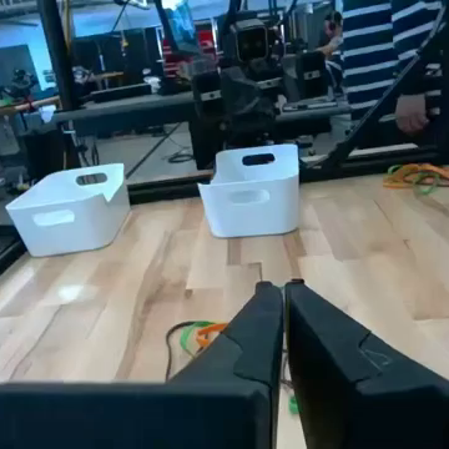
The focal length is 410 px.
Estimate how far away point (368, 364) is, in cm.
6.3
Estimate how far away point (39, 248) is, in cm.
58.6
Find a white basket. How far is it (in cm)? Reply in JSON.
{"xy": [66, 213], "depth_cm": 56.0}
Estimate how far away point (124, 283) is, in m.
0.49
